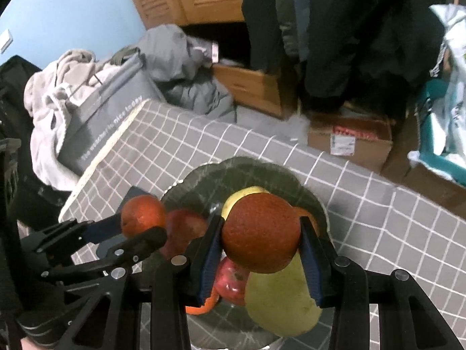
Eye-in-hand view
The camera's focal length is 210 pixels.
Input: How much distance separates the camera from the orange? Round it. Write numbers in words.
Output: four inches
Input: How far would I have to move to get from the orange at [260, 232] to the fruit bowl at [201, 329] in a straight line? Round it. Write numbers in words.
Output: nine inches
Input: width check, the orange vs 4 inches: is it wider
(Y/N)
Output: N
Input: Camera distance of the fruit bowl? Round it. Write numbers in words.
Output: eight inches
